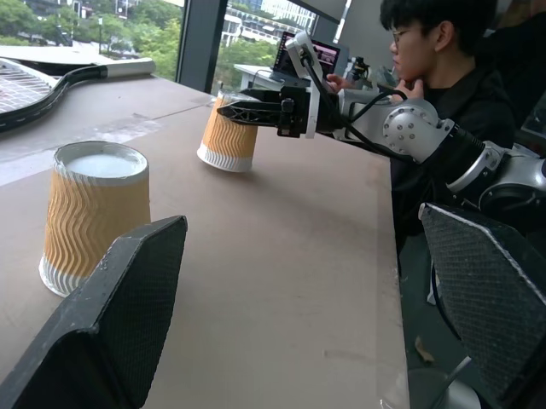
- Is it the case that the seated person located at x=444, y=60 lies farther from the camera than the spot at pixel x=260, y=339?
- Yes
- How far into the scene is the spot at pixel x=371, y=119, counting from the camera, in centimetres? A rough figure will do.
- 39 cm
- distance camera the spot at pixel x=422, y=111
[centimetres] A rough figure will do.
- 37 cm
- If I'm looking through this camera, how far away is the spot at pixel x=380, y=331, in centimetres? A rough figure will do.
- 27 cm
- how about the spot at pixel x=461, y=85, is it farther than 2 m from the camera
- No
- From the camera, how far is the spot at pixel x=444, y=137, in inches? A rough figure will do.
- 15 in
